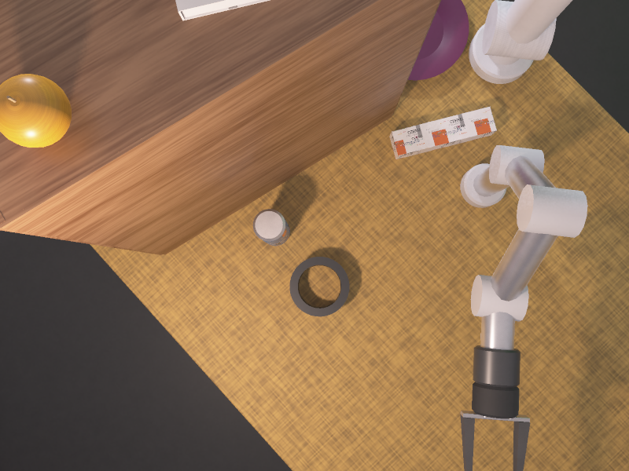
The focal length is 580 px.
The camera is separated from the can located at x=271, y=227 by 932 mm.
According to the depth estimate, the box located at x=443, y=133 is 1038 mm from the camera.
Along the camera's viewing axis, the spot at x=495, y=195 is 1030 mm out.
